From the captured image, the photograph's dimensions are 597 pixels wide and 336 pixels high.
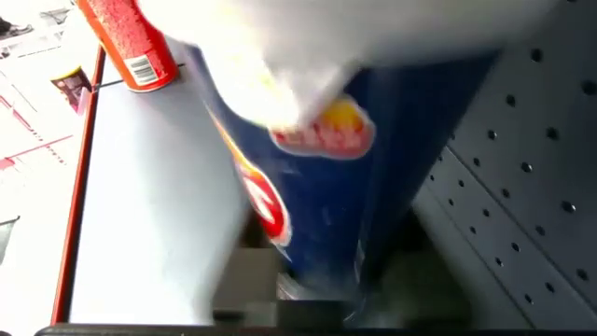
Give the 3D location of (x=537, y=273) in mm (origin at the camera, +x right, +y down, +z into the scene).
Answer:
(131, 58, 170)

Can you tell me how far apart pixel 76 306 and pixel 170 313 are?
7.8 cm

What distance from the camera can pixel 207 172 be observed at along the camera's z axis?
27.6 cm

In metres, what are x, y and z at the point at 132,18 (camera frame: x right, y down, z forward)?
(-0.169, -0.152, 0.313)

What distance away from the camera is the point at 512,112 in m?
0.158

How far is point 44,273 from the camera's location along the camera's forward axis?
0.791ft

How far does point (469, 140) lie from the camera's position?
0.630 ft

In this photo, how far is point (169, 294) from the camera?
0.215 meters

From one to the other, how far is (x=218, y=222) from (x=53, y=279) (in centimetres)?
13.3

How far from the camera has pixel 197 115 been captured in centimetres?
32.3

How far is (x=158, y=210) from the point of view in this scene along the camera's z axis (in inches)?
10.10

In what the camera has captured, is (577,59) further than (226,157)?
No

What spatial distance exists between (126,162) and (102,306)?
0.131m

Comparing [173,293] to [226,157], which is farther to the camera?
[226,157]

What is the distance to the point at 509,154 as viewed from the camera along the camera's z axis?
167mm

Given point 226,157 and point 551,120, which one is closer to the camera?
point 551,120

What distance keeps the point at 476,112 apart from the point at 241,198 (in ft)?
0.590

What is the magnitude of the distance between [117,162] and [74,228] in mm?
68

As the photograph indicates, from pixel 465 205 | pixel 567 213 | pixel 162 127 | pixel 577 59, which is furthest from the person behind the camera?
pixel 162 127

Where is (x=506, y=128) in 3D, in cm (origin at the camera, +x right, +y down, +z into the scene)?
(11.0, -2.1, 16.4)

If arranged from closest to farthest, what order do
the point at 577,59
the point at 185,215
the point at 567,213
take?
the point at 577,59 < the point at 567,213 < the point at 185,215

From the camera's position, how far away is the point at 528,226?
16.8 cm

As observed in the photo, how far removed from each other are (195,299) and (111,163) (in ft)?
0.568
